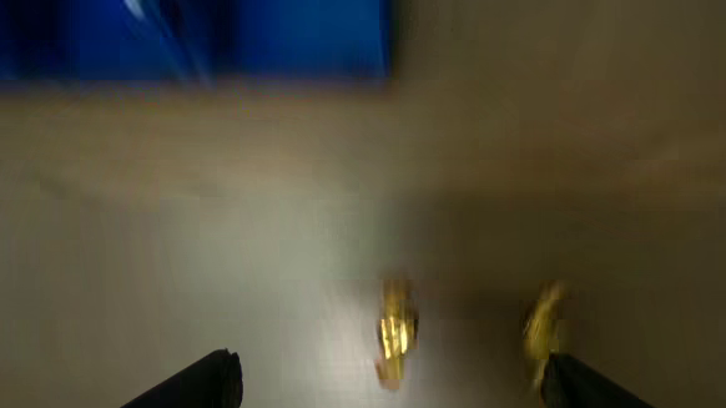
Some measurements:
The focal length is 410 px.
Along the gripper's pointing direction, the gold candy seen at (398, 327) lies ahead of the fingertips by 4.1 in.
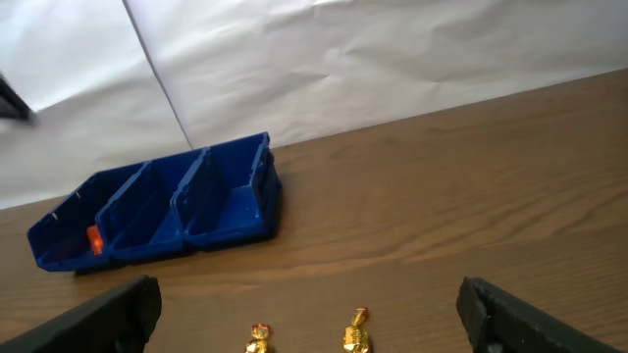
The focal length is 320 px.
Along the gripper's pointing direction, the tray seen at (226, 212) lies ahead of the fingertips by 12.3 in.
